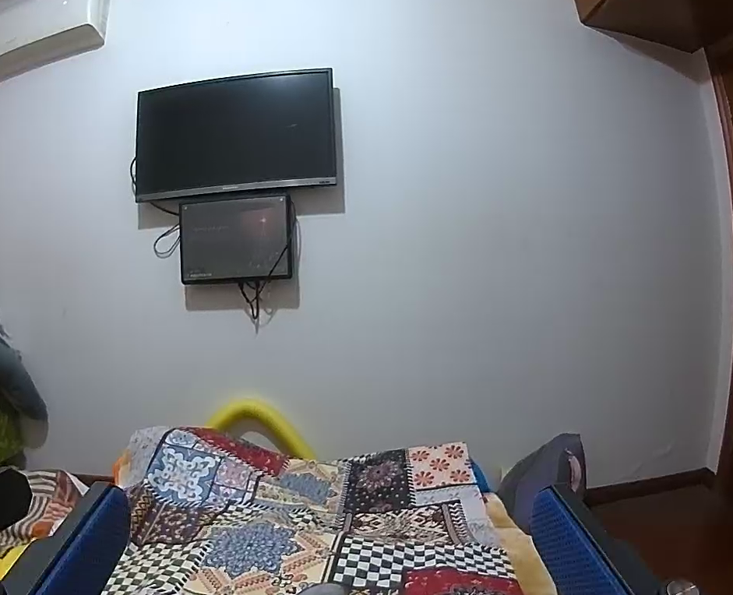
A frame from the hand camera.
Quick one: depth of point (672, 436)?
Roughly 175.7 cm.
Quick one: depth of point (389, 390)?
Roughly 168.9 cm.
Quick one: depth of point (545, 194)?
Roughly 169.4 cm.
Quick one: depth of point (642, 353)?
Roughly 173.2 cm.
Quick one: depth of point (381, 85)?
Roughly 166.3 cm.
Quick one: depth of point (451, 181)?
Roughly 168.0 cm.
